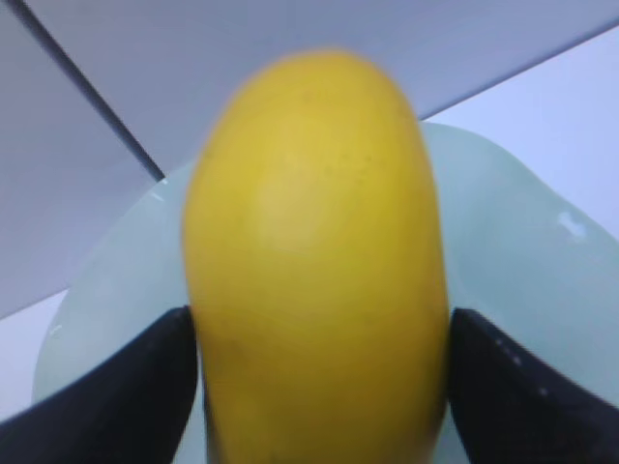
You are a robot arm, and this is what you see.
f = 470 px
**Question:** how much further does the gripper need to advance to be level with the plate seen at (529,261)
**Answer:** around 5.6 centimeters

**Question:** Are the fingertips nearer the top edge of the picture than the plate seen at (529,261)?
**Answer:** no

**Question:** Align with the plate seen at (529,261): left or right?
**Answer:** right

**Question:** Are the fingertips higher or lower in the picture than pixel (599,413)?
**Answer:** higher

